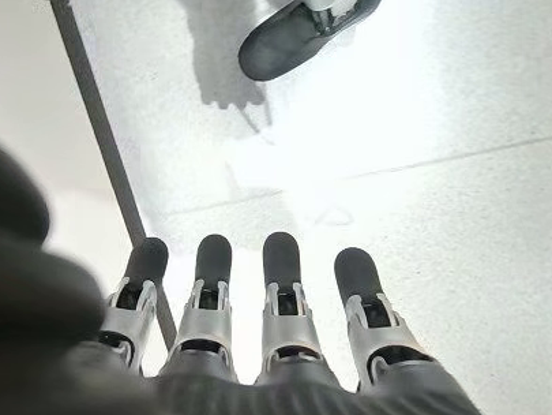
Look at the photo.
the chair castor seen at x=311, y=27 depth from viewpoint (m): 0.51
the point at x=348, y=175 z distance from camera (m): 0.58
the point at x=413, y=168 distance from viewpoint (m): 0.58
